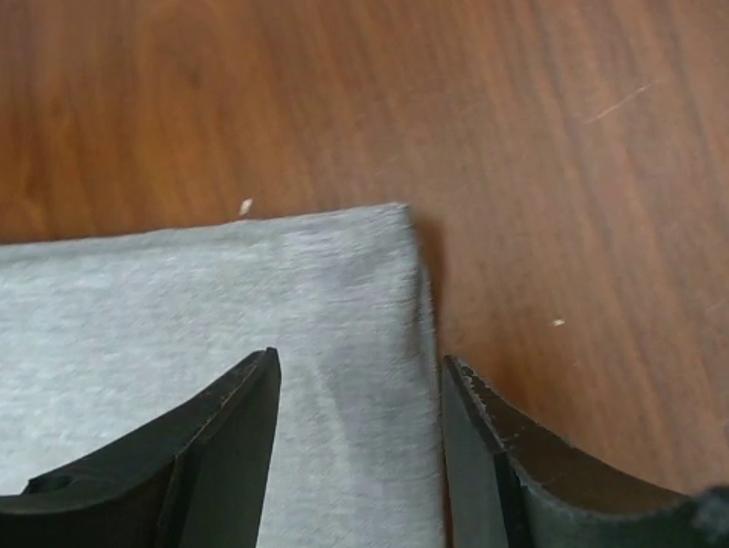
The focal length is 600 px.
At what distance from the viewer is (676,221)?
0.534 feet

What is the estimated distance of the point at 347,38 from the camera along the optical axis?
19.8cm

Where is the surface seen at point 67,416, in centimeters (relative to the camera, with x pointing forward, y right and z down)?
(22.3, -11.0, 5.3)

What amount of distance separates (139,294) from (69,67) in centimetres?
10.3

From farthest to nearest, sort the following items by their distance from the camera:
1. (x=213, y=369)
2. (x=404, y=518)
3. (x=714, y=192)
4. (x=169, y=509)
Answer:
(x=213, y=369) → (x=404, y=518) → (x=714, y=192) → (x=169, y=509)

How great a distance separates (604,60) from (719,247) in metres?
0.063

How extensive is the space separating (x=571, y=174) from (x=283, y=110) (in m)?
0.098

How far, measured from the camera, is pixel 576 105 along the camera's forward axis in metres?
0.173

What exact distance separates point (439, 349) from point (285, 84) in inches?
4.10

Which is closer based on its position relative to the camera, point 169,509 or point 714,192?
point 169,509

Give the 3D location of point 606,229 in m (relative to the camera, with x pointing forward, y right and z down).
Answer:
(0.169, 0.070, -0.013)

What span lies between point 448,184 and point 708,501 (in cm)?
15.7

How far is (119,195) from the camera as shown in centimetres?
22.7

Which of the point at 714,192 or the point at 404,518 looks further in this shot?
the point at 404,518

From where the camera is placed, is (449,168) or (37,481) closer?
(37,481)

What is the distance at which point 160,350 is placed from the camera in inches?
8.23

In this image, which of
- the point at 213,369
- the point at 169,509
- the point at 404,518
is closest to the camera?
the point at 169,509

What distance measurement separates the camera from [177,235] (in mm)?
208

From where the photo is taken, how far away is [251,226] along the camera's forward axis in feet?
0.655

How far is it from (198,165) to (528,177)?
0.116 metres

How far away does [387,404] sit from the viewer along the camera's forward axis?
18.1cm

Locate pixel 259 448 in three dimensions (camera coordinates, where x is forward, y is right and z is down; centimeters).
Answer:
(12.4, -2.2, 3.6)

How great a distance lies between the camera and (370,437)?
0.602 ft
